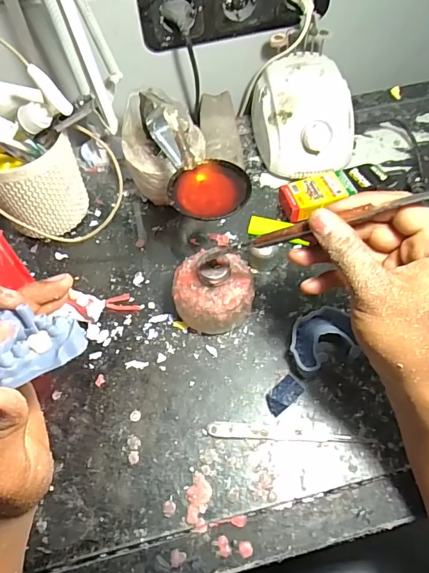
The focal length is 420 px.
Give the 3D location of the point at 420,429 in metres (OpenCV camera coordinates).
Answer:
(0.137, 0.095, 0.283)

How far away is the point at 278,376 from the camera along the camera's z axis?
38.8 centimetres

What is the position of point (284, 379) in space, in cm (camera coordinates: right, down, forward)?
(6.4, 8.4, 38.5)

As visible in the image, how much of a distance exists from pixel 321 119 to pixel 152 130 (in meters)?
0.183

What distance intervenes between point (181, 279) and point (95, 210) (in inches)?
6.62

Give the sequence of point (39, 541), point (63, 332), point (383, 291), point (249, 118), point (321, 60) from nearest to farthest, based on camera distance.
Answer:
point (63, 332)
point (383, 291)
point (39, 541)
point (321, 60)
point (249, 118)

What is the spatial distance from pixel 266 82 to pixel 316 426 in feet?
1.259

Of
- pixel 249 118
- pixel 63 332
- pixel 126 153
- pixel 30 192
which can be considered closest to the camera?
pixel 63 332

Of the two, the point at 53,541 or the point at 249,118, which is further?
the point at 249,118

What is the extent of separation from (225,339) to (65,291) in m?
0.174

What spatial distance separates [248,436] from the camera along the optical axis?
0.360 metres

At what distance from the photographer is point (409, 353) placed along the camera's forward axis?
25.8 centimetres

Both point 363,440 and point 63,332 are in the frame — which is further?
point 363,440

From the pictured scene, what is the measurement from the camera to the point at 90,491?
344 mm

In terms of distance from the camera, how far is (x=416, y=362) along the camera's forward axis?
0.845 feet

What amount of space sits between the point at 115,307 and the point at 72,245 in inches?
3.81

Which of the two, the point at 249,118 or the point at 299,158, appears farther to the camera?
the point at 249,118

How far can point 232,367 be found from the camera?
39.3cm

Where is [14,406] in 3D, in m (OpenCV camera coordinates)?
(-0.099, 0.060, 0.210)

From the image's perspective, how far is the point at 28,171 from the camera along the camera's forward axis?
0.384m

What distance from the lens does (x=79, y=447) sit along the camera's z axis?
0.361 m

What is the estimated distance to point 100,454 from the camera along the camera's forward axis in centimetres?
35.8

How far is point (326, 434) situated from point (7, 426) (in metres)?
0.255
